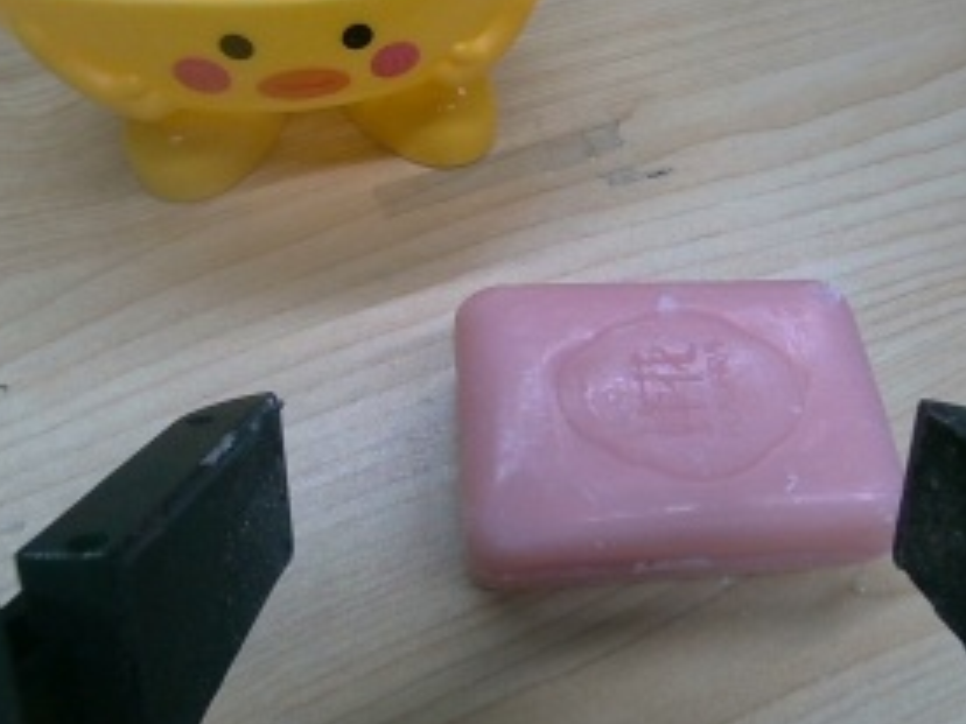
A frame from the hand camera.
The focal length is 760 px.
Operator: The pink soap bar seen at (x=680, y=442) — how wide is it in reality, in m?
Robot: 0.051 m.
